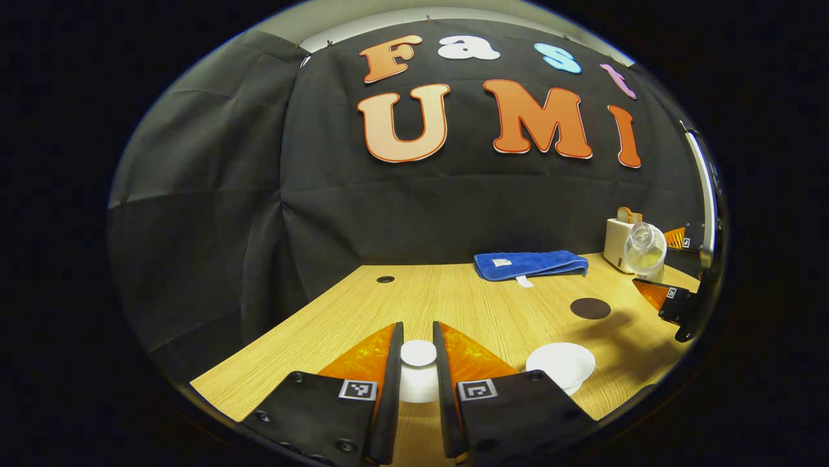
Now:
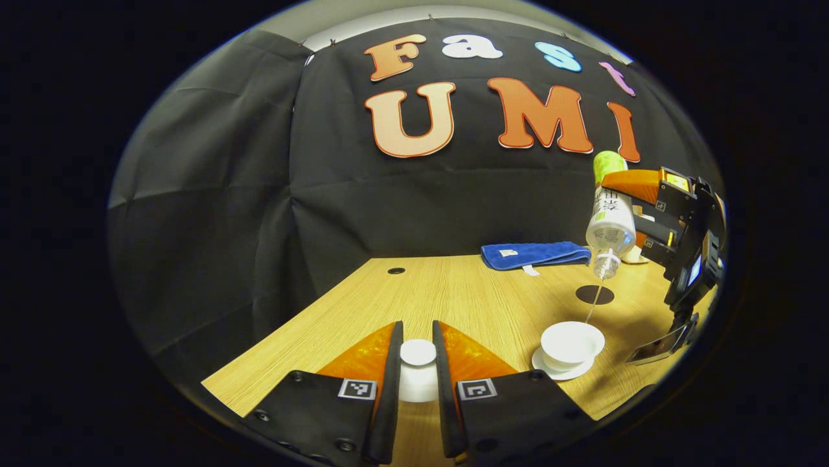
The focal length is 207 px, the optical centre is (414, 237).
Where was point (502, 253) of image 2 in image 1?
[496, 262]
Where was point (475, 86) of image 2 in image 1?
[470, 88]
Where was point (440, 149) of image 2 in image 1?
[432, 154]
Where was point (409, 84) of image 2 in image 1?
[403, 86]
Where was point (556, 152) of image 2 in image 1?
[553, 157]
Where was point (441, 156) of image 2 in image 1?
[433, 161]
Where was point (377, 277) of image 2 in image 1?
[366, 285]
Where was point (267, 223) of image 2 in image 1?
[257, 228]
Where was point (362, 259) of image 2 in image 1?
[352, 266]
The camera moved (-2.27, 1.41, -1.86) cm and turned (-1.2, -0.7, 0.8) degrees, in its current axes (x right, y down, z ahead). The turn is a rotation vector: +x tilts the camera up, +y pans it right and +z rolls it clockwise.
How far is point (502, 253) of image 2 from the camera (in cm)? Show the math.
In image 1: (496, 262)
Lens distortion: small
Corrected for the turn = (496, 262) rotated by (1.2, 0.7, -0.8) degrees = (499, 257)
Disparity in y = 257 − 253 = 4 px, too small to triangulate
Depth ≈ 63.8 cm
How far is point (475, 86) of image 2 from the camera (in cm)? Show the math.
In image 1: (470, 88)
Lens distortion: too large to triangulate
Depth ≈ 52.2 cm
